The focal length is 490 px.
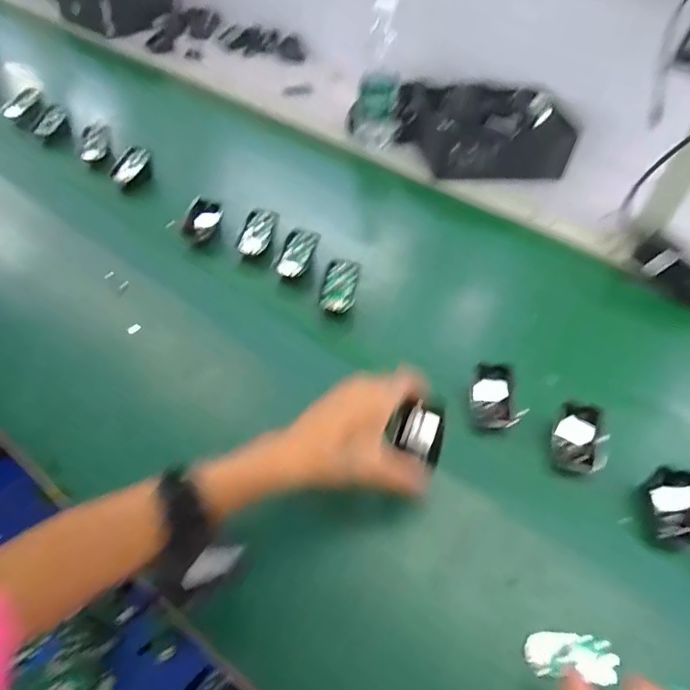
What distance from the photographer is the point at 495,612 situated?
462 millimetres

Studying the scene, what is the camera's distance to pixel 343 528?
48.1 centimetres

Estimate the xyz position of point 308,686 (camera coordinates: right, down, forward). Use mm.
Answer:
(-33, 306, 444)

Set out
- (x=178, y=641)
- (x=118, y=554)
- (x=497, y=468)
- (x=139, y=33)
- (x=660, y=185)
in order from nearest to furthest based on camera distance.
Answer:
1. (x=118, y=554)
2. (x=497, y=468)
3. (x=178, y=641)
4. (x=660, y=185)
5. (x=139, y=33)

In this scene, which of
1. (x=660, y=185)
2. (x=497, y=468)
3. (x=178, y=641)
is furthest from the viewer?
(x=660, y=185)

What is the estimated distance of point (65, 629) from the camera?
595 millimetres

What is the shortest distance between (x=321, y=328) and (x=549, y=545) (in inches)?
14.09

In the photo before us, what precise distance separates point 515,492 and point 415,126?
0.669 m

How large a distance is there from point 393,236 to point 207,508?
806 mm

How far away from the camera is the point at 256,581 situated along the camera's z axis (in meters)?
0.449

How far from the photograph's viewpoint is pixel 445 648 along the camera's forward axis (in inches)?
18.04

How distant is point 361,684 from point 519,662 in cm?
14.4

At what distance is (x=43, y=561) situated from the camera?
0.337m

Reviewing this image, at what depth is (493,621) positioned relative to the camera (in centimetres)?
46.0

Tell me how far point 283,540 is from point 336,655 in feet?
0.377

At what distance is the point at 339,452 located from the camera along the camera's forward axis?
0.400 m

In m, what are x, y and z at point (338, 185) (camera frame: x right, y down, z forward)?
(-0.013, -0.326, 1.010)

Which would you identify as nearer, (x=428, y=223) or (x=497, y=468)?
(x=497, y=468)

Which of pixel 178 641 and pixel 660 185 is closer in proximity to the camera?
pixel 178 641

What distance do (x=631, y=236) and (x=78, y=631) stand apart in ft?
2.886

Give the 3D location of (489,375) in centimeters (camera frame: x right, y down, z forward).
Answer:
(15.8, 3.4, 54.4)

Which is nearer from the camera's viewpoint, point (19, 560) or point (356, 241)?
point (19, 560)

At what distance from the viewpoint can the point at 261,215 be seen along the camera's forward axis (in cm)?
70.4
